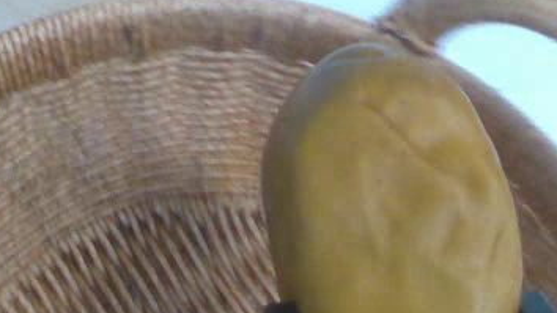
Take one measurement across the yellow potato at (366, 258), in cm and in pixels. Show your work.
Real size ≈ 4.4 cm
Endpoints: (277, 279), (518, 225)
Size in pixels = √((518 − 277)² + (279 − 225)²) = 247 px
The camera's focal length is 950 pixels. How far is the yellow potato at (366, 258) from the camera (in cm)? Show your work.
Distance from the camera = focal length × real size / size in pixels = 950 × 4.4 / 247 = 16.9 cm
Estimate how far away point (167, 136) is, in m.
0.337
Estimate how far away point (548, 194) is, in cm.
29.0
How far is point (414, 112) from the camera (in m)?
0.173
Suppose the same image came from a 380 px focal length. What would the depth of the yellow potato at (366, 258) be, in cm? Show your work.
Distance from the camera = focal length × real size / size in pixels = 380 × 4.4 / 247 = 6.8 cm
